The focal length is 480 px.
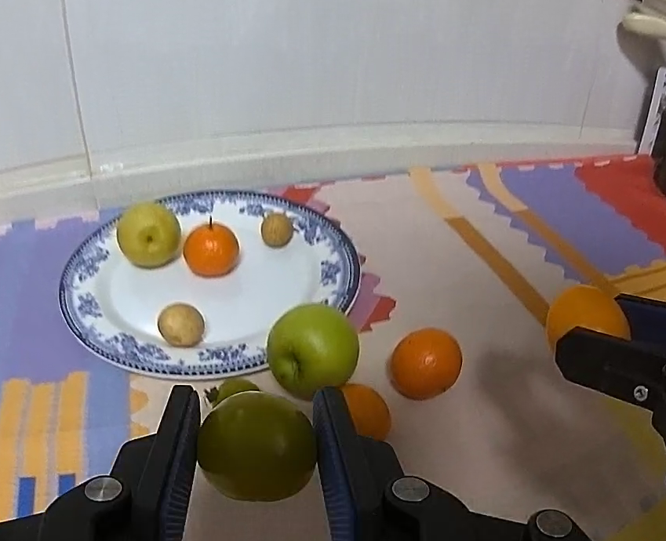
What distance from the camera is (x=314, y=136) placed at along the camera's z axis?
1.491 ft

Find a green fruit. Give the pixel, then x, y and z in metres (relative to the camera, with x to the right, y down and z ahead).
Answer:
[255, 445], at (-0.016, 0.039, 0.100)

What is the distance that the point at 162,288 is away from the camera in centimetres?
33.2

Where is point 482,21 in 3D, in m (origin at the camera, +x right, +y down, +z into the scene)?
(0.164, -0.255, 0.437)

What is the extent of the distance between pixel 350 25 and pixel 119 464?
41.7 centimetres

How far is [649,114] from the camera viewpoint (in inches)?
21.86

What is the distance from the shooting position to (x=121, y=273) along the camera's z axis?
34.0 cm

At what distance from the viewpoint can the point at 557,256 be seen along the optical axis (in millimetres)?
409

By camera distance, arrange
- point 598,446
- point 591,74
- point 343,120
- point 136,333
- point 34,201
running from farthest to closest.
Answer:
point 591,74 > point 343,120 > point 34,201 > point 136,333 > point 598,446

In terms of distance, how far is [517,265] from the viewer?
1.290 ft

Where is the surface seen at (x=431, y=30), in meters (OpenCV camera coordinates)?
(0.104, -0.233, 0.428)

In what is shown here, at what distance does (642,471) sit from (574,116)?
468mm

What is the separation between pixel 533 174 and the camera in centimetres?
52.9

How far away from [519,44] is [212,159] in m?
0.36

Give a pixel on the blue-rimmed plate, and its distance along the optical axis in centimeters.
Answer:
[344, 256], 36.1 centimeters

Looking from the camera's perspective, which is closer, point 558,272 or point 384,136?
point 558,272

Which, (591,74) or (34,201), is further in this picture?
(591,74)

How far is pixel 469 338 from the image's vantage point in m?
0.32

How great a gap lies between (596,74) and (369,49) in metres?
0.33
